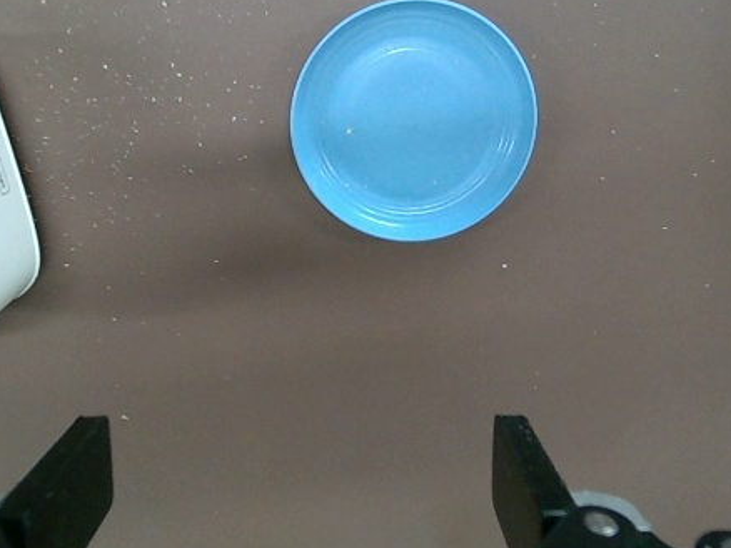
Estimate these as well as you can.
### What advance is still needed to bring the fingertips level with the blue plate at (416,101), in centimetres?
The fingertips would draw level with the blue plate at (416,101) after a forward move of 37.7 cm.

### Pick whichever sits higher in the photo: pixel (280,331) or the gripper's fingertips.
Pixel (280,331) is higher in the photo.

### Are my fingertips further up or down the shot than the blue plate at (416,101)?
The fingertips are further down in the shot.

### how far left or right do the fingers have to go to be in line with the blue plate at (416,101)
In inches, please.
The lateral move that lines the hand up with the blue plate at (416,101) is 2.6 in right.

